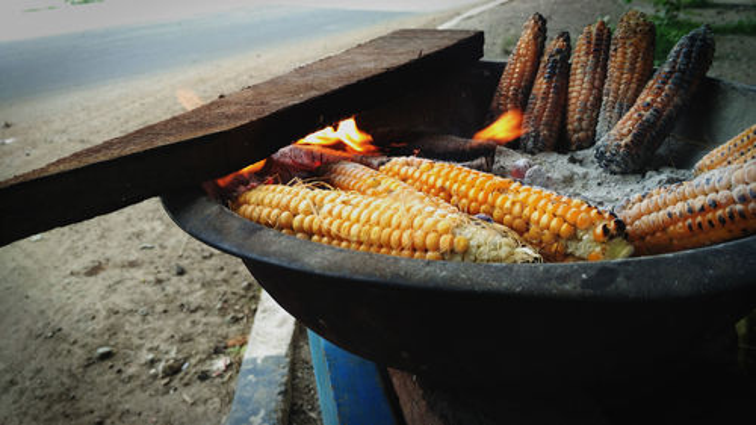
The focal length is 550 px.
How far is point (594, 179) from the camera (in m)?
0.463
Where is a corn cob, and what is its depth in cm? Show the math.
Pixel: (380, 224)
Opposite edges: (238, 200), (537, 254)
Apparent span = √((537 − 238)² + (254 − 200)²) = 304 px
True span ≈ 18.0 cm
Depth = focal length × true span / apparent span = 550 × 18.0 / 304 = 32.6 cm
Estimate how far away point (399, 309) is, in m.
0.275
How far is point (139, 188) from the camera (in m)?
0.338
